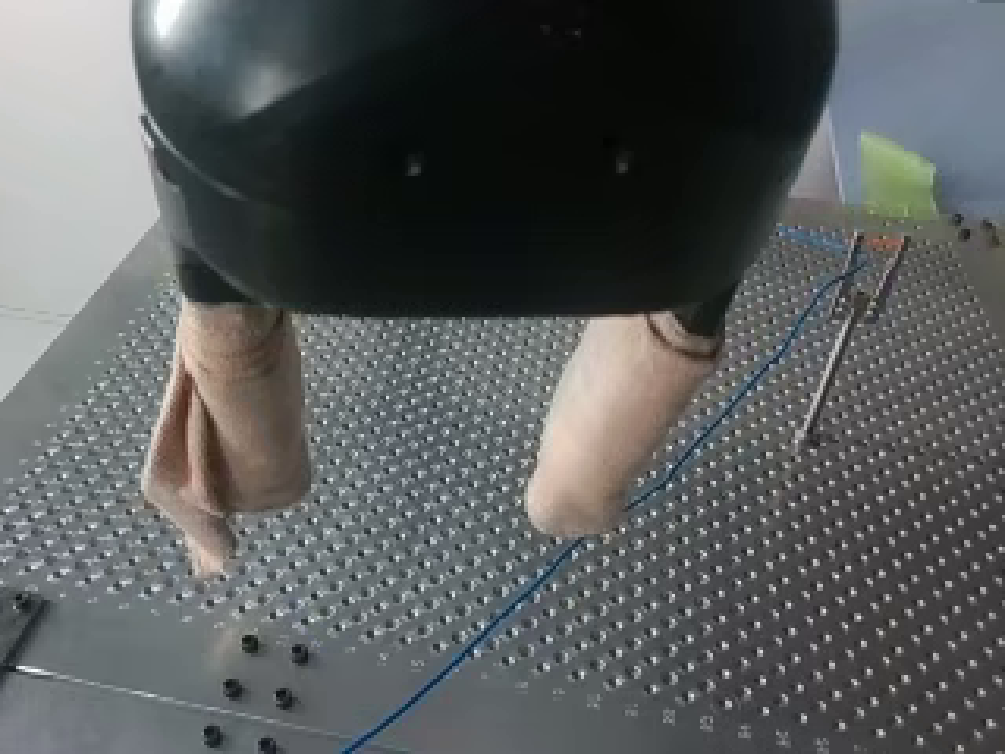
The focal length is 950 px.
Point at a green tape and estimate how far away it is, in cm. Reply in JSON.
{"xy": [899, 171], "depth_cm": 99.9}
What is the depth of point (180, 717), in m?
0.524
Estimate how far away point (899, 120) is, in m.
1.141
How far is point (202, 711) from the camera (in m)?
0.527
